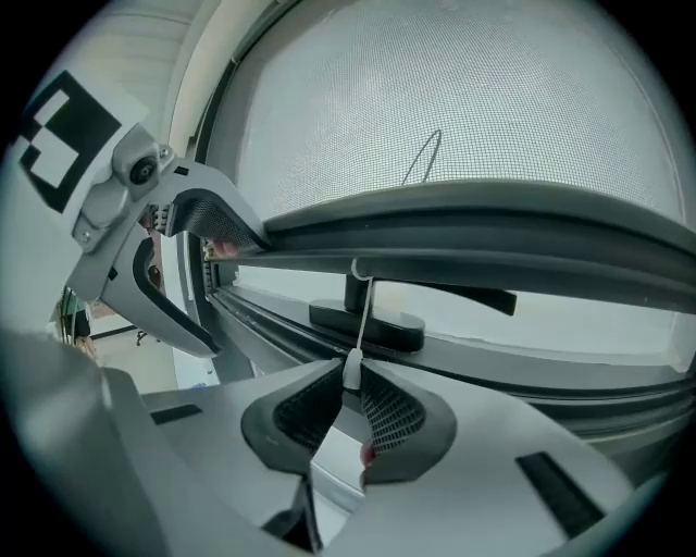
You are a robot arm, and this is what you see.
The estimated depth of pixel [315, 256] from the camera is 0.11 metres.
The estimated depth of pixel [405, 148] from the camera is 0.13 metres.
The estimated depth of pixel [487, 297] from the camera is 0.07 metres.
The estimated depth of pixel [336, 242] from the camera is 0.10 metres.
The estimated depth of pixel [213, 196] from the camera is 0.09 metres.
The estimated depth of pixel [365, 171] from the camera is 0.16 metres.
